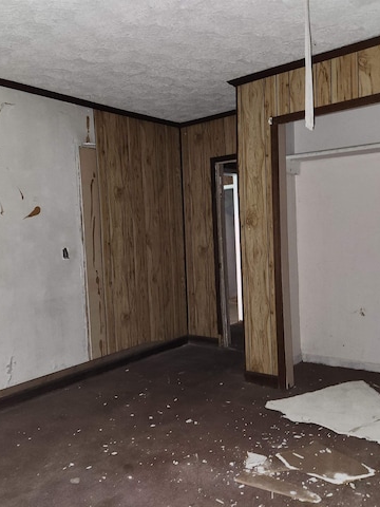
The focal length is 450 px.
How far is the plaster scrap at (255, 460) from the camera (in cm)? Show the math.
Endpoints: (244, 462), (267, 462)
Real size ≈ 13.8 cm
Apparent size = 267 − 244 = 23 px
Distance = focal length × real size ÷ apparent size = 450 × 13.8 ÷ 23 = 270.0 cm
